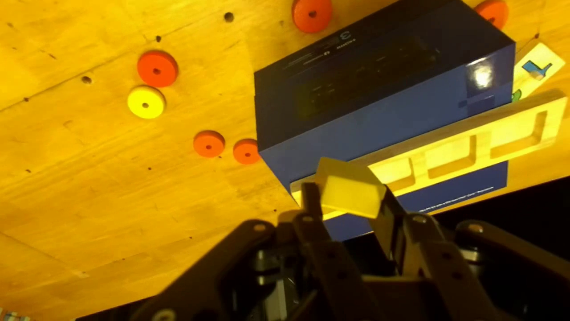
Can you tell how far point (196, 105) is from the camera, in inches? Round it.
Maybe 15 inches.
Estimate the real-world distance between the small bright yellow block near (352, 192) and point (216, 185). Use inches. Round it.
roughly 14 inches
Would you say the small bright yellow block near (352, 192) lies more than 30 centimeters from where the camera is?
No.
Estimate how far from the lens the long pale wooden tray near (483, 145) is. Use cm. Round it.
Maybe 27 centimeters.
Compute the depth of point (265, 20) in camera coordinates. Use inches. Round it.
It's about 12 inches away.
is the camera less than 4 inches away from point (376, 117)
No.
